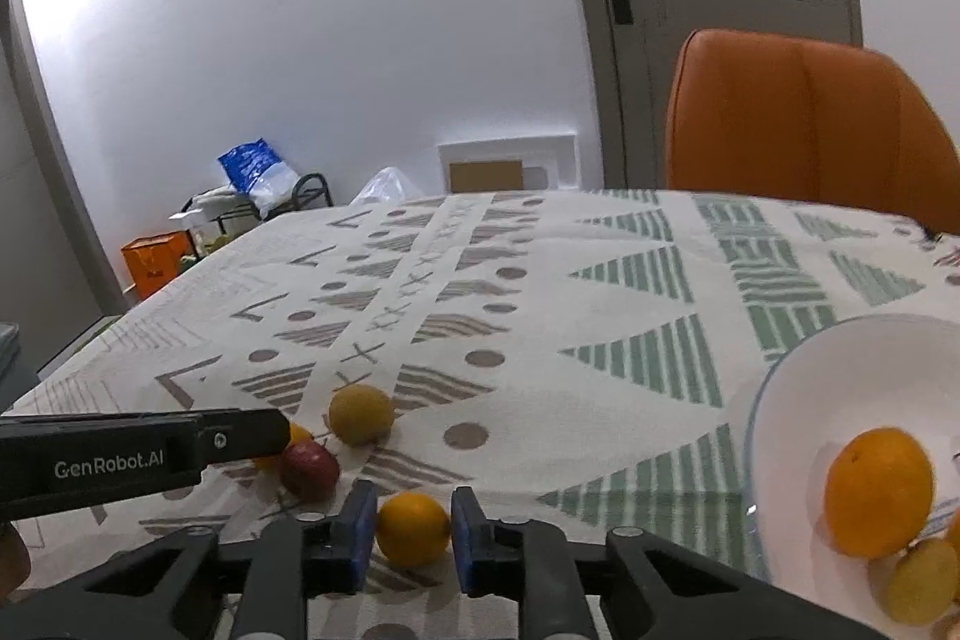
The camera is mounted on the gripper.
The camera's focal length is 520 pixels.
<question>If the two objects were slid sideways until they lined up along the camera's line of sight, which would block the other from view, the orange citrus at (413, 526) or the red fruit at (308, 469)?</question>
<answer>the orange citrus</answer>
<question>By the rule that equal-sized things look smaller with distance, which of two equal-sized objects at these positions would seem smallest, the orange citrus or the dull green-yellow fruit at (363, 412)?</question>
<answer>the dull green-yellow fruit</answer>
